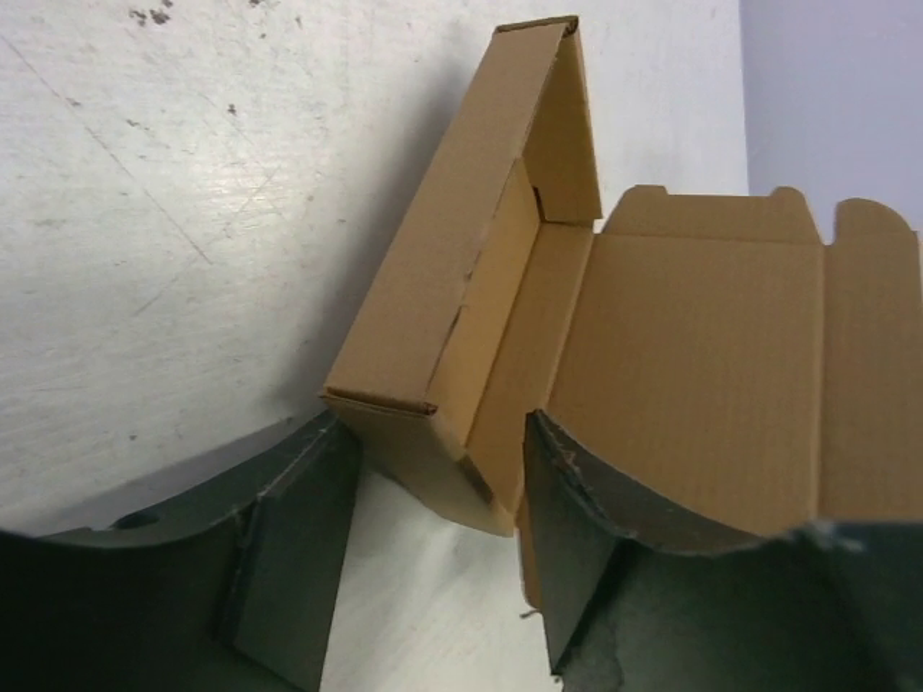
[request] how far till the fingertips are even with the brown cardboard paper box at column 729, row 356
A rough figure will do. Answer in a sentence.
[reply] The brown cardboard paper box at column 729, row 356 is 33 millimetres ahead.
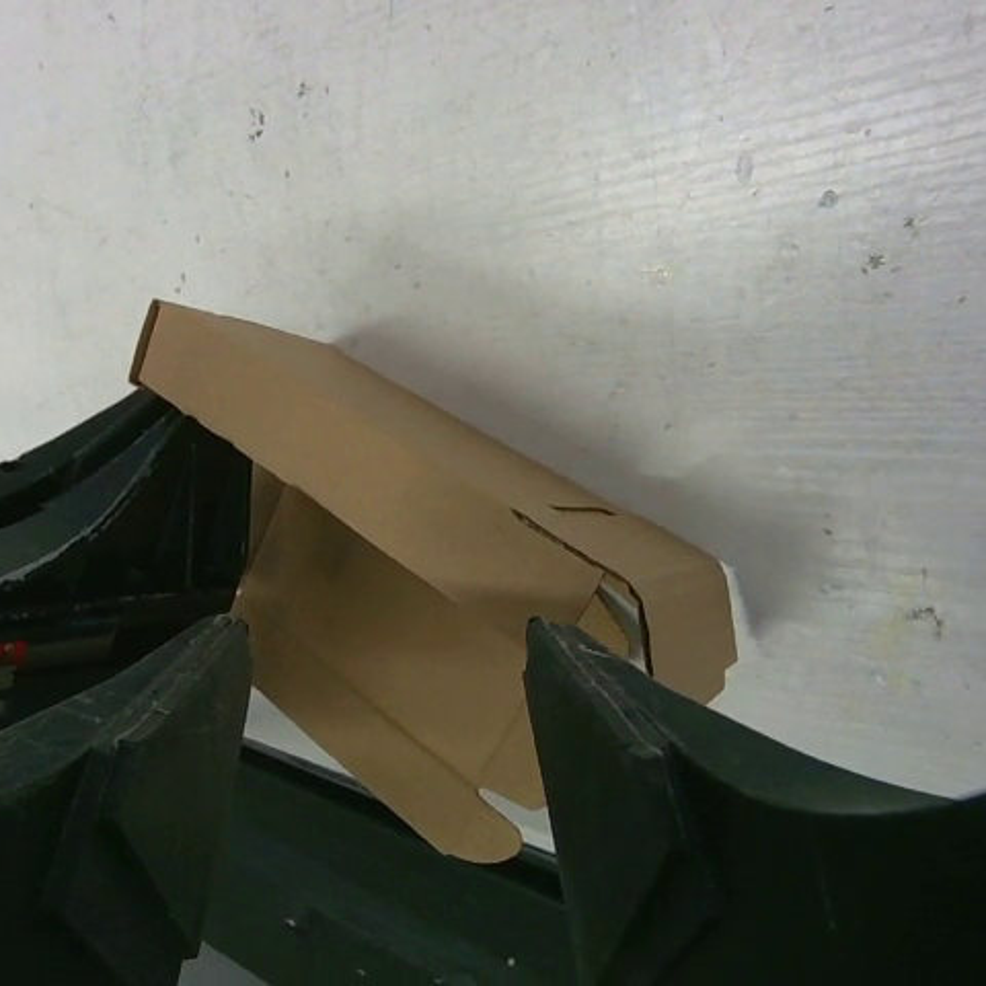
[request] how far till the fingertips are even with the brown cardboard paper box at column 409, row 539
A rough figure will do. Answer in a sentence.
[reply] The brown cardboard paper box is 27 millimetres ahead.
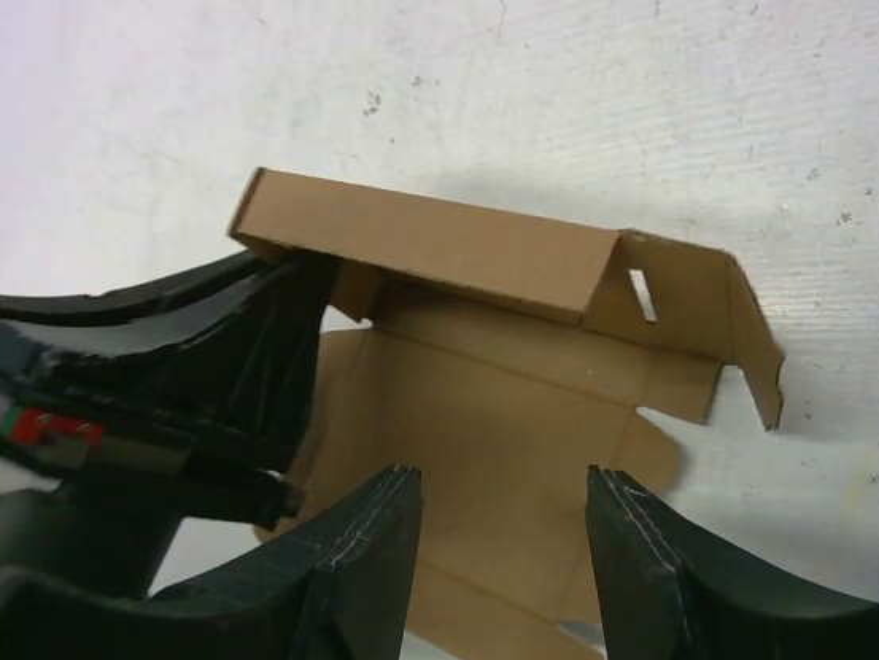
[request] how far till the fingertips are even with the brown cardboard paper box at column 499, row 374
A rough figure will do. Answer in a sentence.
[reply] The brown cardboard paper box is 82 millimetres ahead.
